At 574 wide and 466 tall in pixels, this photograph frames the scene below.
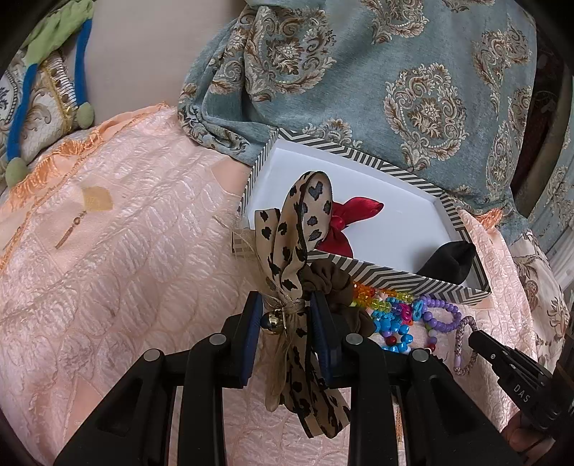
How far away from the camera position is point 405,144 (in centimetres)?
35.3

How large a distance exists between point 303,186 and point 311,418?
0.12 m

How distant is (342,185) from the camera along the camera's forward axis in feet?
1.01

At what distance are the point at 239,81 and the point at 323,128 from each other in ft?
0.56

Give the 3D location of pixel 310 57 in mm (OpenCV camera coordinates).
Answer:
(41, -330, 293)

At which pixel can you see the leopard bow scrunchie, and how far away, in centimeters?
(292, 247), 11.4 centimeters

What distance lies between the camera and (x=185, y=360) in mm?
66

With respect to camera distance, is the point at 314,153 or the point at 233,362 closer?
the point at 233,362

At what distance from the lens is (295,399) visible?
0.284 feet

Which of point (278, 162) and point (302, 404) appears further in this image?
point (278, 162)

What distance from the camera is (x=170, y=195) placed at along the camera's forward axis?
0.18 meters

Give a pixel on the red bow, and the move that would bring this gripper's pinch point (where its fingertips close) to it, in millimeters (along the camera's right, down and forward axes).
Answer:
[344, 223], offset (60, -52, 94)

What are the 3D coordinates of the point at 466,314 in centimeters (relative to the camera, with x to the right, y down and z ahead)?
(23.3, 9.6, 20.3)

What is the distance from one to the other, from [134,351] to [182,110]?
0.36 meters

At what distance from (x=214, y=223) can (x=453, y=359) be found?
11.42 inches

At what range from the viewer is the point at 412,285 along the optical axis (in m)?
0.19

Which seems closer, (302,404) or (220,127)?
(302,404)

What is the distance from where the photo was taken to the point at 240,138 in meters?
0.31

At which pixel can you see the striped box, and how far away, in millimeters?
[394,277], 182 millimeters

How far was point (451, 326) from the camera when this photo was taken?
181 millimetres
